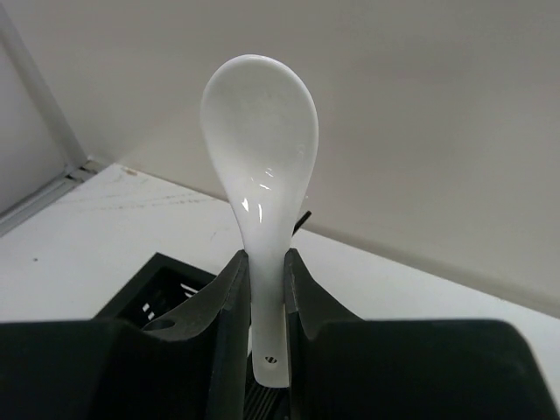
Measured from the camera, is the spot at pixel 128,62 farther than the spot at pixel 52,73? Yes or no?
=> No
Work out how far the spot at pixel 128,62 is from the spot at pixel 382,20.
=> 339 mm
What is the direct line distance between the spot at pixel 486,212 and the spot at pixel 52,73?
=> 657 mm
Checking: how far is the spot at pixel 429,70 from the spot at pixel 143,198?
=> 452 mm
